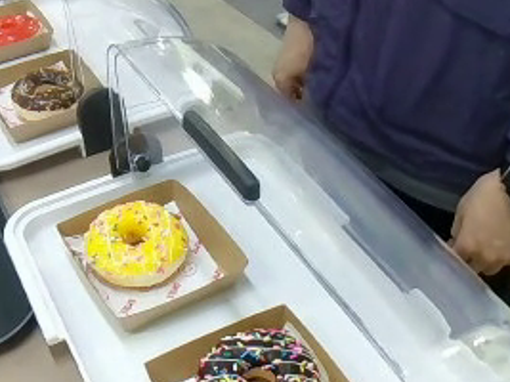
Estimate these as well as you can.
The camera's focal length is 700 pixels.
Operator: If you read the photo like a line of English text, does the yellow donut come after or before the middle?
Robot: before
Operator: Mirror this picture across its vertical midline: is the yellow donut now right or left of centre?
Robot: right
